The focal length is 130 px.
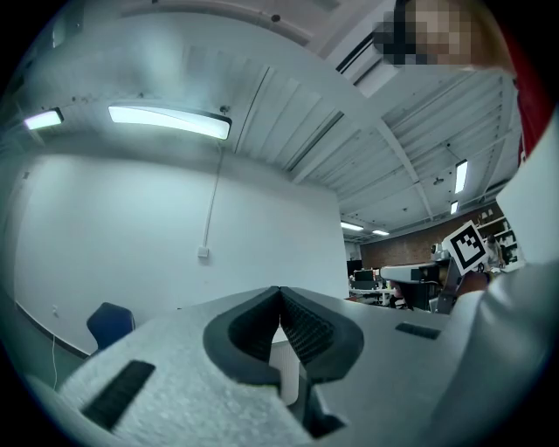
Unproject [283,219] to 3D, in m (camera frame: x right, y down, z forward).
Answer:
(0.052, -0.037, 1.593)

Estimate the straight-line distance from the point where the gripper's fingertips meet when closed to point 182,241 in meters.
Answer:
1.255

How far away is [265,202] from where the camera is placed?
5.085 ft

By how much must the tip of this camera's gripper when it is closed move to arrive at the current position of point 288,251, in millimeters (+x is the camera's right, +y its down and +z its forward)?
(102, 276, 1383)

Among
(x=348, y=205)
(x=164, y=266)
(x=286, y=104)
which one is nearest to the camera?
(x=164, y=266)

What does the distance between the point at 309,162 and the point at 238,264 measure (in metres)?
1.393

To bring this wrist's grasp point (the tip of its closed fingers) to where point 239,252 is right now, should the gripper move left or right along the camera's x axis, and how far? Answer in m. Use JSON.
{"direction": "left", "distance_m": 0.390}

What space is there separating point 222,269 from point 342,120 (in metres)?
1.921

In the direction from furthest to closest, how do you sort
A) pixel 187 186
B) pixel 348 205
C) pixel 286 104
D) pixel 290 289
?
pixel 348 205 > pixel 187 186 > pixel 286 104 > pixel 290 289

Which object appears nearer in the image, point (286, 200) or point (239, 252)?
point (239, 252)

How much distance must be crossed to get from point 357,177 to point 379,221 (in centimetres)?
301.2

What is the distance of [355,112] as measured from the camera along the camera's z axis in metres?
0.820

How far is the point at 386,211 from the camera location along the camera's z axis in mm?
3215

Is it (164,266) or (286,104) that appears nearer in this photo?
(164,266)

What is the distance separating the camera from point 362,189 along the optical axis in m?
2.300

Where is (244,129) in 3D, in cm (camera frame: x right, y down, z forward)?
(-38.4, -102.4, 124.3)

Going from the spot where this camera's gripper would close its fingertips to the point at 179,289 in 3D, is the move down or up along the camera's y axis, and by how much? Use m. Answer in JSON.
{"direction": "down", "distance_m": 0.511}

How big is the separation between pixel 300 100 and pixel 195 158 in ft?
4.193

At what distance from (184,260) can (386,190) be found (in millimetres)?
3444

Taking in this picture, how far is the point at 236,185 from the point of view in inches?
56.36

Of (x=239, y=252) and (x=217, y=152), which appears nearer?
(x=239, y=252)

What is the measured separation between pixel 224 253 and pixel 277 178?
1.192m

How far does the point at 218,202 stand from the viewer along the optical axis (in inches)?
50.35

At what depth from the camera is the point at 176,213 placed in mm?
1048

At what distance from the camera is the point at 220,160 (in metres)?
1.429

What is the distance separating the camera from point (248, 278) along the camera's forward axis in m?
1.187

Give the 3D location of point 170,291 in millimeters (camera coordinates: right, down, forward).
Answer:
(-904, 574, 838)
